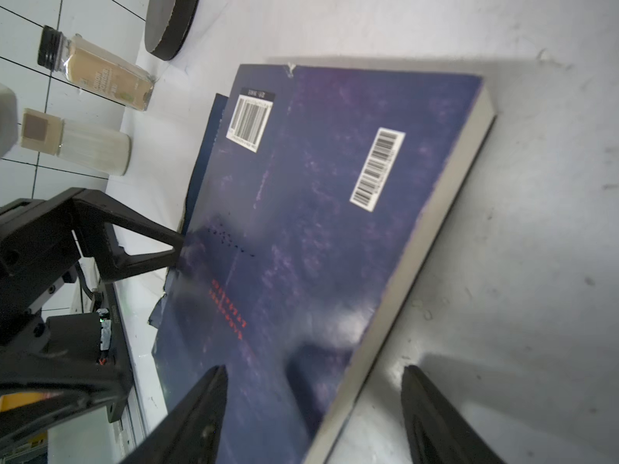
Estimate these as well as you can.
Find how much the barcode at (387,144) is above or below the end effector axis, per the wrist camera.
7.4 cm up
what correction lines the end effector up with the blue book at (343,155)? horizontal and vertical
1.0 cm to the right and 6.9 cm up
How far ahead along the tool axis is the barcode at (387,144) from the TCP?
2.4 cm
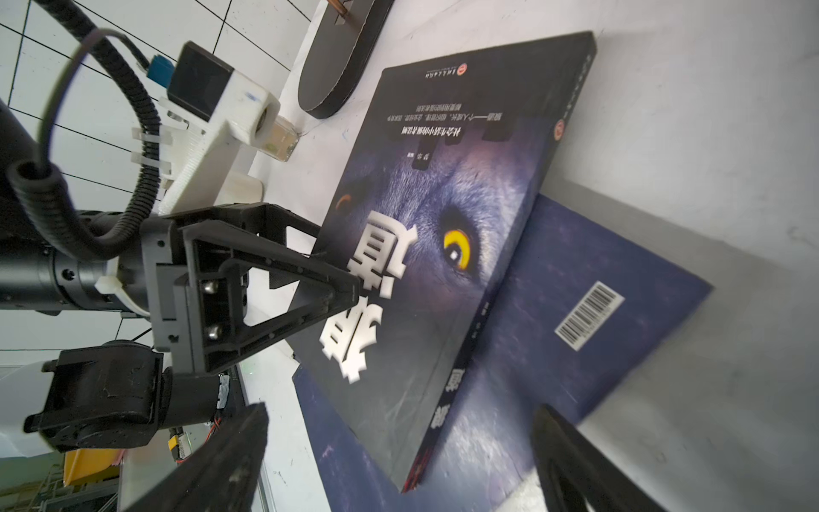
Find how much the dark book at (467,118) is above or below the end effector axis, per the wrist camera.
8.1 cm up
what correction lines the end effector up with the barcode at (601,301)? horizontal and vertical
7.7 cm to the right and 2.4 cm up
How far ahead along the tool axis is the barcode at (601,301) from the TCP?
2.9 cm
